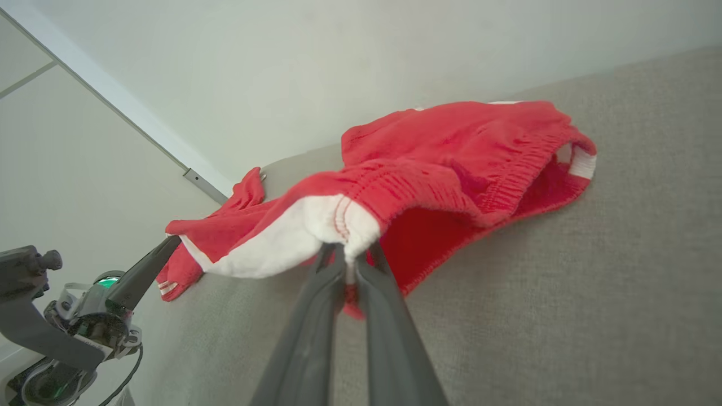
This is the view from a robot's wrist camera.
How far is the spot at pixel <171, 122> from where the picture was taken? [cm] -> 85.7
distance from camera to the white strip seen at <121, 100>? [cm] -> 83.4
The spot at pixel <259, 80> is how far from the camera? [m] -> 0.626
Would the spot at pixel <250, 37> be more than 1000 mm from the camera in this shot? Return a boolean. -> False
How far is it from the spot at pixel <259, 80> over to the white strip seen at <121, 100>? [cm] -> 55.4
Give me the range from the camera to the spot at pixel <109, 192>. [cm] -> 88.0
